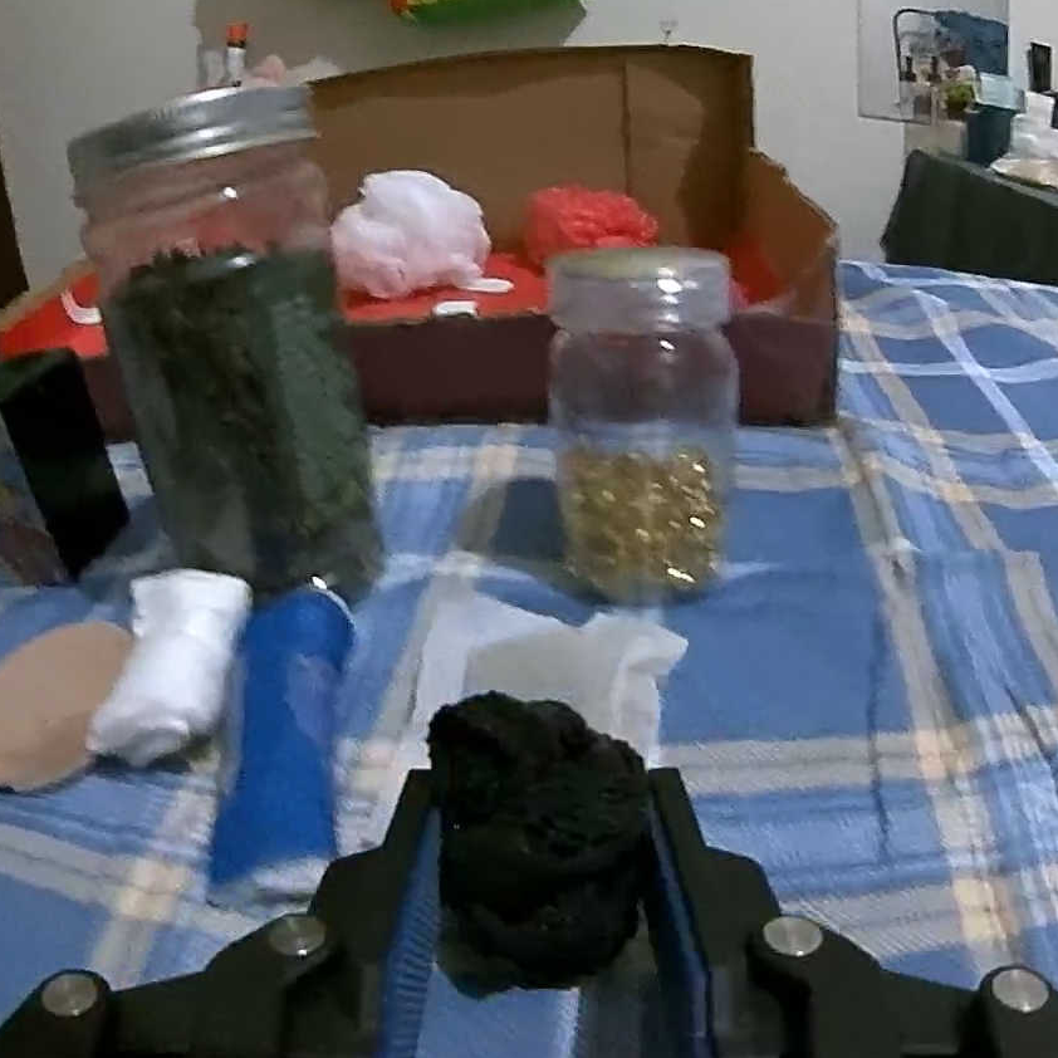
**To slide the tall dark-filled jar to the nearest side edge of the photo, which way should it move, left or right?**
left

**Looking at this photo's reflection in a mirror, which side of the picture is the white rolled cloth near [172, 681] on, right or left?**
right

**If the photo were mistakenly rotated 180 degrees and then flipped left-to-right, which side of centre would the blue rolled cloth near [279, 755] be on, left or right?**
left

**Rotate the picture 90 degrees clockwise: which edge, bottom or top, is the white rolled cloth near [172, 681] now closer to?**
top

